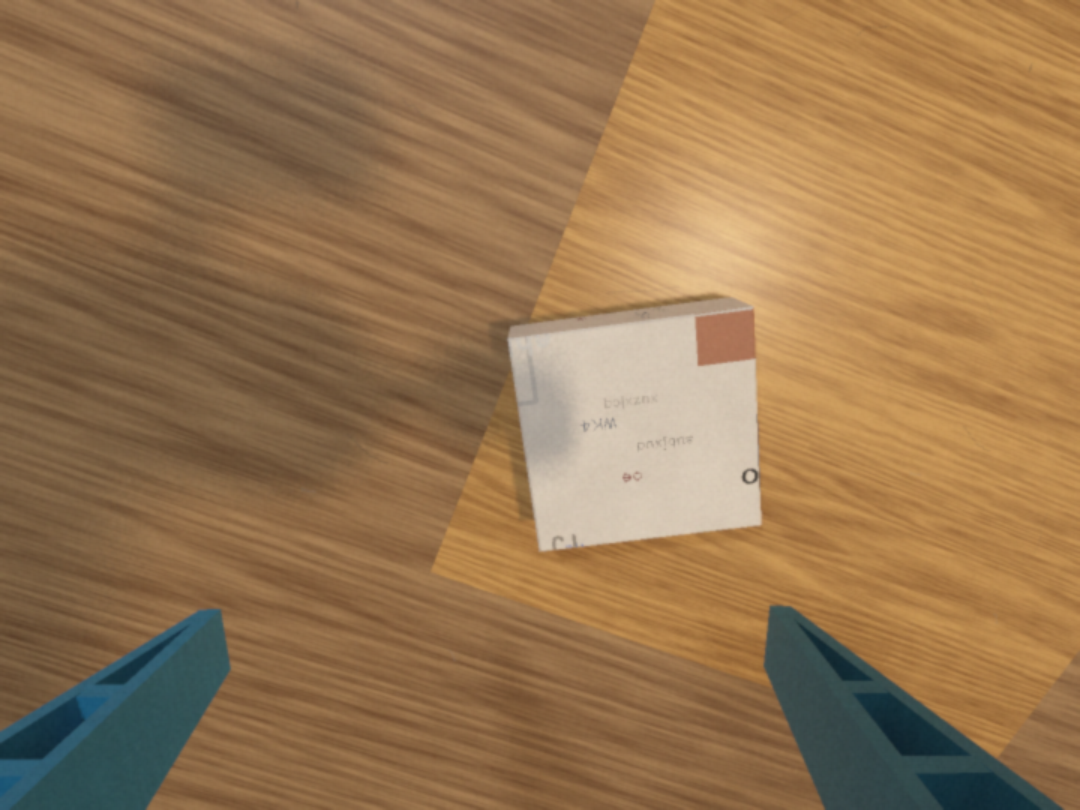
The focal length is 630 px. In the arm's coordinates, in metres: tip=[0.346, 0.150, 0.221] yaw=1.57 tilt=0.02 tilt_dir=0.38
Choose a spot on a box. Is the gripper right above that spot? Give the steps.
Box: pixel (639, 422)
Where the gripper would land: (517, 418)
Error right in the picture ≈ 0.045 m
Error up in the picture ≈ 0.006 m
Picture right, in the arm's axes = (cos(yaw), sin(yaw)) = (cos(1.57), sin(1.57)) = (0.001, 1.000)
Picture up, in the arm's axes = (-sin(yaw), cos(yaw)) = (-1.000, 0.001)
Move = error right * picture right + error up * picture up = 0.045 * (0.001, 1.000) + 0.006 * (-1.000, 0.001) = (-0.006, 0.045) m
New position = tip + move = (0.346, 0.150) + (-0.006, 0.045) = (0.340, 0.195) m
Distance to move = sqrt((-0.006)^2 + 0.045^2) = 0.045 m
Lined up (within 0.02 m)? 0.045 >= 0.02, so no
